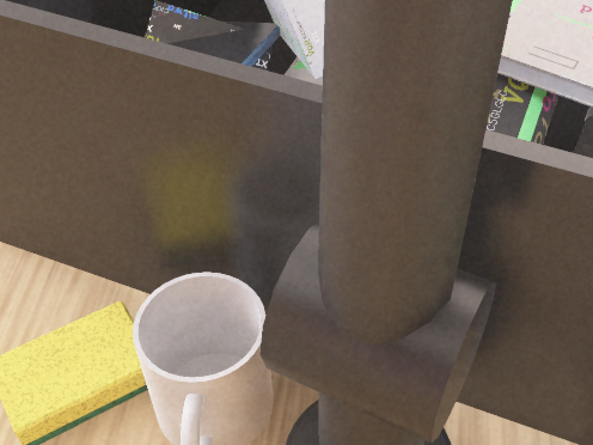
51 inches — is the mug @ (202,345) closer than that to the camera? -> yes
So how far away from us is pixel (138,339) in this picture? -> The camera is 18 inches from pixel (138,339).
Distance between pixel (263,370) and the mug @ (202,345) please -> Roughly 3 inches in a straight line.
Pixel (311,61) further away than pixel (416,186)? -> yes
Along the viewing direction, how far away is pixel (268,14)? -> I'd say 32 inches.
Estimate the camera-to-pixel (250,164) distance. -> Maybe 18 inches.
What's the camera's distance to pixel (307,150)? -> 16 inches from the camera.
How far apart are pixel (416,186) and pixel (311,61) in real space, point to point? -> I'd say 10 inches.
